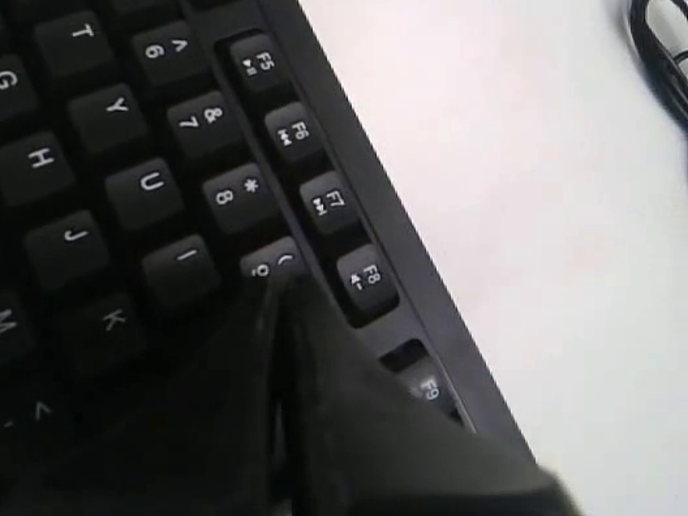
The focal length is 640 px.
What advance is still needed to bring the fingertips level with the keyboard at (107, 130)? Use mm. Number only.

36

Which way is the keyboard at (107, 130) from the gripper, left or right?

left

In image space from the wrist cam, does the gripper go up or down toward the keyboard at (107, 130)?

up

